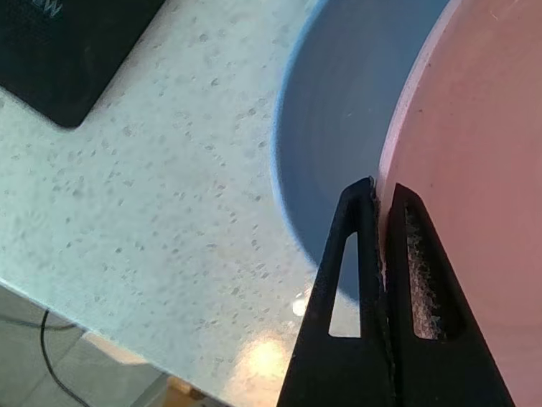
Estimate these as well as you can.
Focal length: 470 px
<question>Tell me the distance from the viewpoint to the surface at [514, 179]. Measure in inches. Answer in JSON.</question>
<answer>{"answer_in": 6.0}</answer>
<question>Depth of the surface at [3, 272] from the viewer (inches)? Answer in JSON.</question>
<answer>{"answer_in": 10.5}</answer>
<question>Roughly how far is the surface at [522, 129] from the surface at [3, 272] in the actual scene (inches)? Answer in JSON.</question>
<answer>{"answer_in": 10.3}</answer>
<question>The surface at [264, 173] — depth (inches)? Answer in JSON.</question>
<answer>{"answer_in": 9.0}</answer>
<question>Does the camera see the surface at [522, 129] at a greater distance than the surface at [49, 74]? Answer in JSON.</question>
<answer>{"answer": false}</answer>
